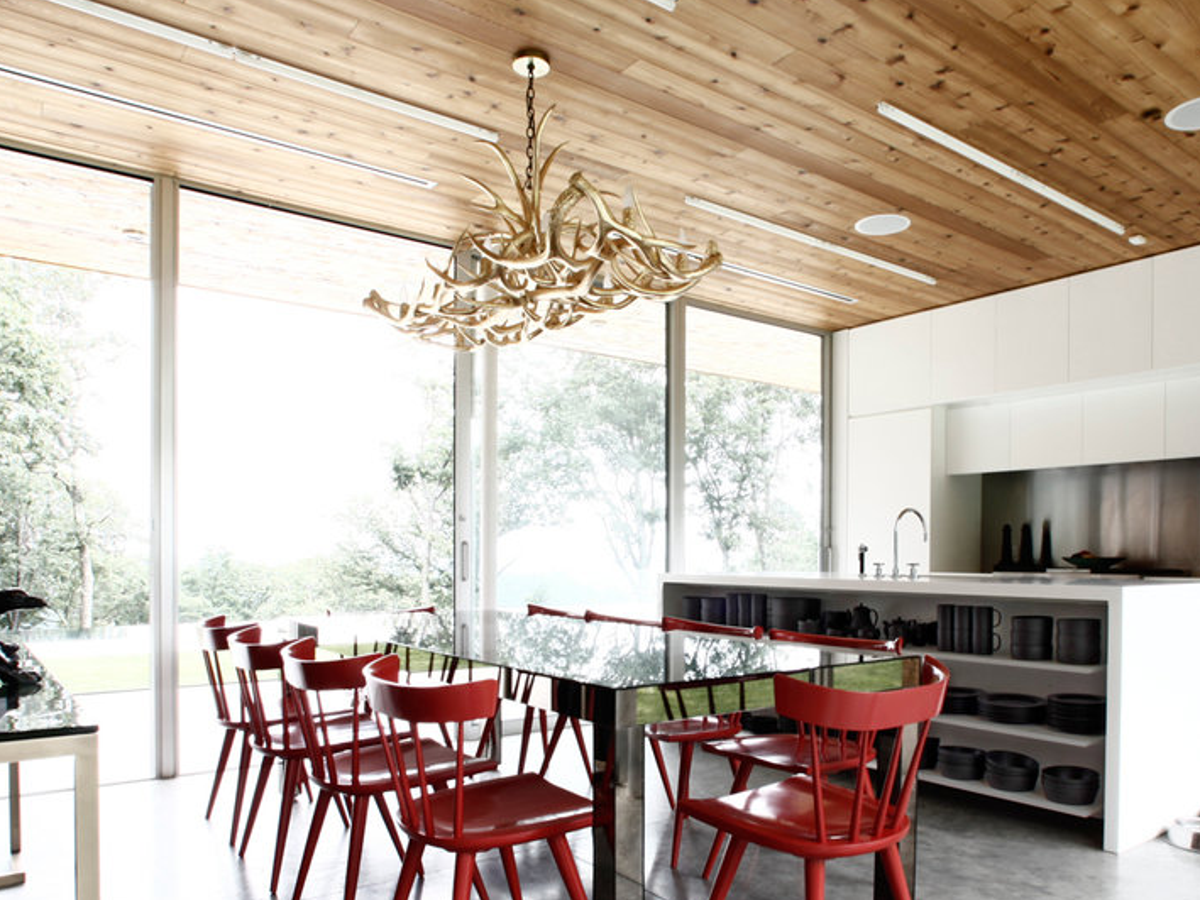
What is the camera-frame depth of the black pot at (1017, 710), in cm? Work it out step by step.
Edges: (981, 709), (1046, 709)
True span parallel to the image plane ≈ 25.7 cm
Apparent span = 1046 − 981 = 65 px
Focal length ≈ 950 px
Distance from the camera = focal length × true span / apparent span = 950 × 25.7 / 65 = 375.6 cm
